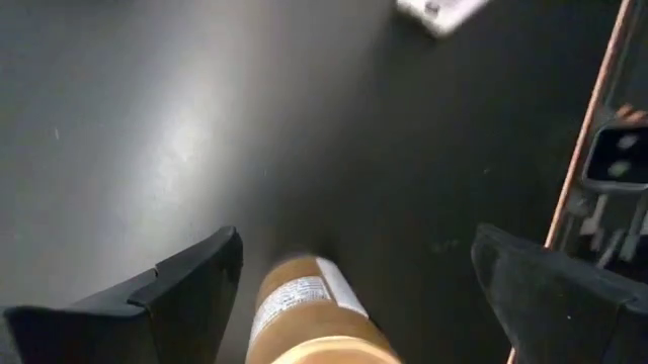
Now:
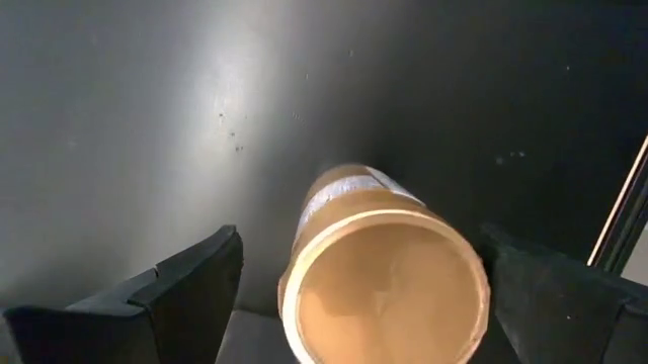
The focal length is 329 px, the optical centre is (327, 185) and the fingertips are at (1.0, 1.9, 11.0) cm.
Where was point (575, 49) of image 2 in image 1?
[499, 148]
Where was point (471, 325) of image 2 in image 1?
out of view
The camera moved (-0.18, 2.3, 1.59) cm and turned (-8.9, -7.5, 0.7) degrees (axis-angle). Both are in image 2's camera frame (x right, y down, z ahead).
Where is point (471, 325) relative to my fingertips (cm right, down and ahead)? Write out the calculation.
Same point in image 1: out of view, so can't triangulate
Depth ≈ 9.2 cm
Right of the camera = (x - centre x) × depth / focal length = (471 - 327) × 9.2 / 329 = 4.0 cm
Down from the camera = (y - centre y) × depth / focal length = (325 - 185) × 9.2 / 329 = 3.9 cm
From the fingertips = (right, down, depth) - fingertips = (4.0, 3.9, 9.2) - (1.0, 1.9, 11.0) = (3.0, 2.0, -1.8) cm
Would the fingertips close on that exact spot? maybe
